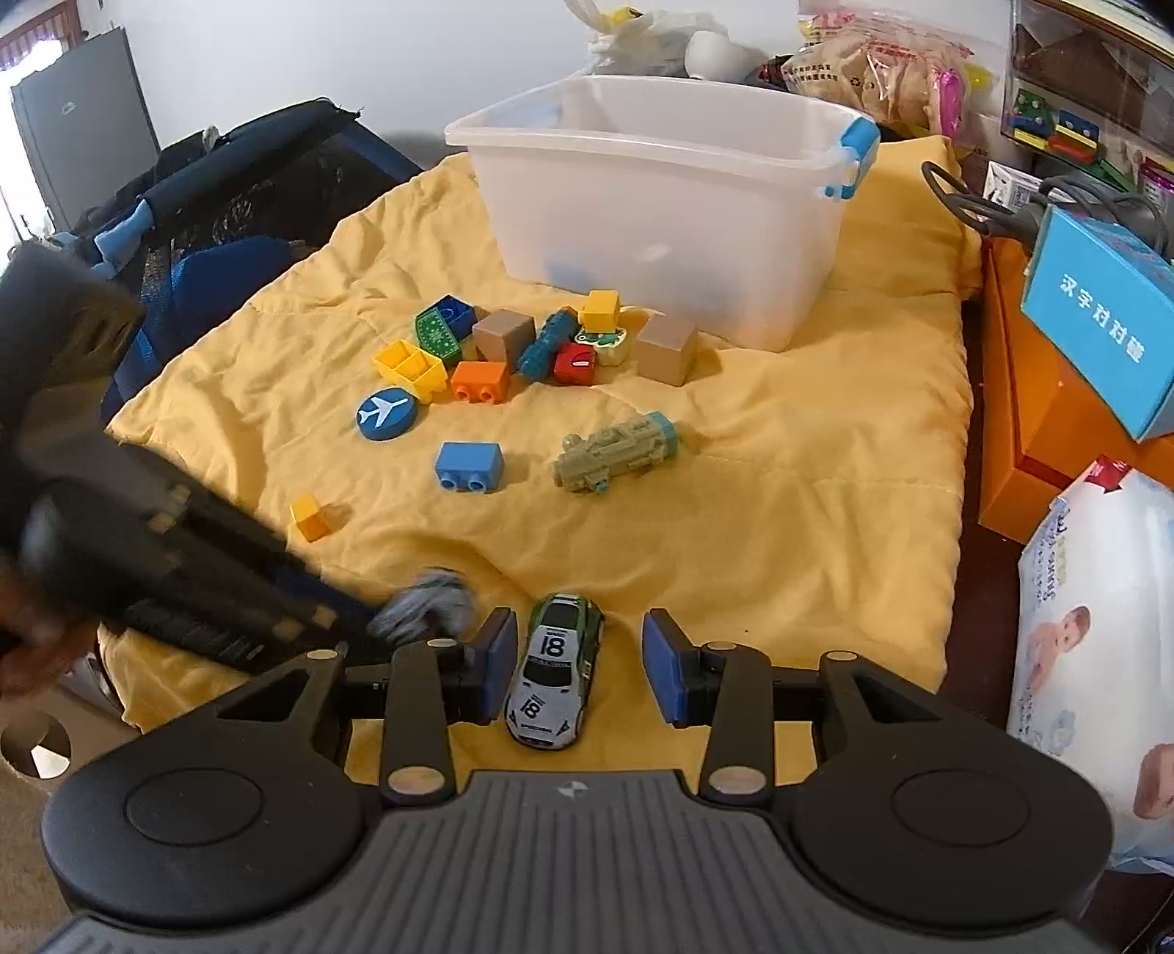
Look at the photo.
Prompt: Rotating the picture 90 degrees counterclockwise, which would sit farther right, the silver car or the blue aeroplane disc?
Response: the silver car

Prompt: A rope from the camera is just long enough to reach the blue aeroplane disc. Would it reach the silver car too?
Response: yes

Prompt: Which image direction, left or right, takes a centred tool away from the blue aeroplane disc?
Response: right

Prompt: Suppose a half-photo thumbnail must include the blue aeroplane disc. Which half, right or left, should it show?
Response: left

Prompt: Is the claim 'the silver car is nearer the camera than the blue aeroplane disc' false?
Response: no

